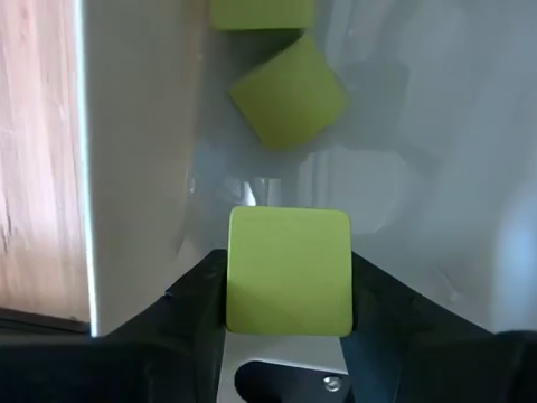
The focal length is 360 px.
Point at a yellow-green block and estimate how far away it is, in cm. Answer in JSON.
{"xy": [288, 298], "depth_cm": 8.4}
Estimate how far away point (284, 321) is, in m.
0.083
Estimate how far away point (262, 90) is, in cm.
12.2
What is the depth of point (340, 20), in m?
0.130
